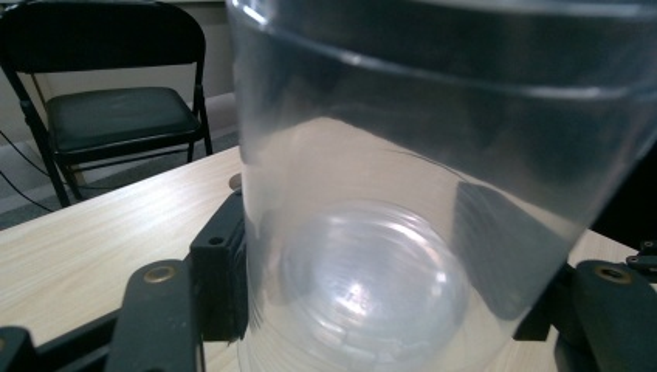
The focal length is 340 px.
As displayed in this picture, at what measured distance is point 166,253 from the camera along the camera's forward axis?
31.4 cm

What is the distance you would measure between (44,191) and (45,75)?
16.64 inches

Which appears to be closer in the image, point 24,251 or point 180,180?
point 24,251

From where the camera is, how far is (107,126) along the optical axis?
37.28 inches

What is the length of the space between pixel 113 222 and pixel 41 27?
66.2 centimetres

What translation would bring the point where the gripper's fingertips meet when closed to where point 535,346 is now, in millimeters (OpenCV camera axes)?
(163, 126, 165)

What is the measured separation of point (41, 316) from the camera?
251 millimetres

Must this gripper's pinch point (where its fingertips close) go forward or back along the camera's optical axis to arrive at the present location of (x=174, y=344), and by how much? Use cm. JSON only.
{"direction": "back", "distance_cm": 6.2}

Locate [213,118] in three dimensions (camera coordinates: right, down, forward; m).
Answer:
(-0.603, -0.353, 1.749)

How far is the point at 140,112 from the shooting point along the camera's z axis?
3.408ft

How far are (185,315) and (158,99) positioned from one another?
1.240 m

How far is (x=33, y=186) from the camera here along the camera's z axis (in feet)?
4.027

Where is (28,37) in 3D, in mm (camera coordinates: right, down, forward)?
(-641, -317, 715)

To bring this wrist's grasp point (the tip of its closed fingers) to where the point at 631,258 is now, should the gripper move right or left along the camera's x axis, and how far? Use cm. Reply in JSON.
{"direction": "right", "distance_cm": 24.2}

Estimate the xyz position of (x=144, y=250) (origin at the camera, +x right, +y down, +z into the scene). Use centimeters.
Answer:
(-17.3, 6.0, 31.5)

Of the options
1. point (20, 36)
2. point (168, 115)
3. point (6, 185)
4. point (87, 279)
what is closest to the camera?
point (87, 279)

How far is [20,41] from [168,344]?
973mm

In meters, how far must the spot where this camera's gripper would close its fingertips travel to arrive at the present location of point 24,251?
0.339

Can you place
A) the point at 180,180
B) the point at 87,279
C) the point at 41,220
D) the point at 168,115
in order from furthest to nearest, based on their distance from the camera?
the point at 168,115 > the point at 180,180 > the point at 41,220 > the point at 87,279

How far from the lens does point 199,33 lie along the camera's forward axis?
0.897m

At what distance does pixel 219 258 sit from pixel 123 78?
1.472 m

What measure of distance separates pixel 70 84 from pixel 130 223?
1.146 meters

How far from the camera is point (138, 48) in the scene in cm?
84.6

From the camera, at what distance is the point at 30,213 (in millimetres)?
1159

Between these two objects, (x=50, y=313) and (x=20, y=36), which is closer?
(x=50, y=313)

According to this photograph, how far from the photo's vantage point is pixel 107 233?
1.069 ft

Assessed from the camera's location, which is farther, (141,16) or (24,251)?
(141,16)
